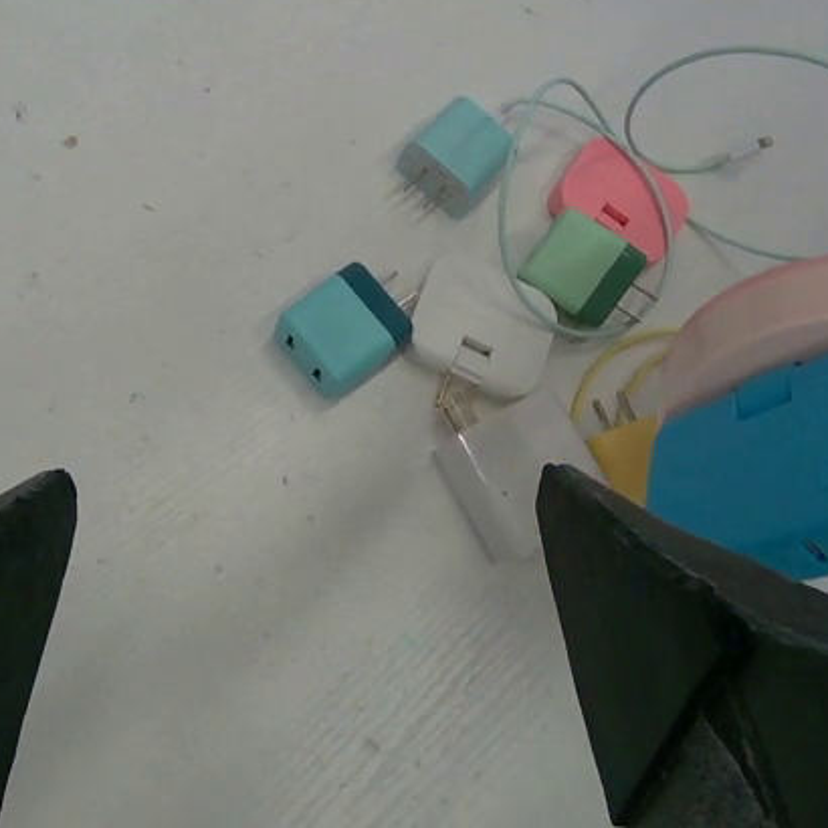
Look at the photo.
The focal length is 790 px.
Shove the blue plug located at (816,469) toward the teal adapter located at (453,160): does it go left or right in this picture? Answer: left
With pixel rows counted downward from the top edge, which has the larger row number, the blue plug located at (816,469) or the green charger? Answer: the blue plug
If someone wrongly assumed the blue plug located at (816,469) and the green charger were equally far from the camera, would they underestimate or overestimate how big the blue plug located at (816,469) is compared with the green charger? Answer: overestimate
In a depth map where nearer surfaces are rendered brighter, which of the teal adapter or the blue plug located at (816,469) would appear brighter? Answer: the blue plug
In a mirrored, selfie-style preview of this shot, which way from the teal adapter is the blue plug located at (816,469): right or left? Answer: left
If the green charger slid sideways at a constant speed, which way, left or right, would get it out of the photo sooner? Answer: right
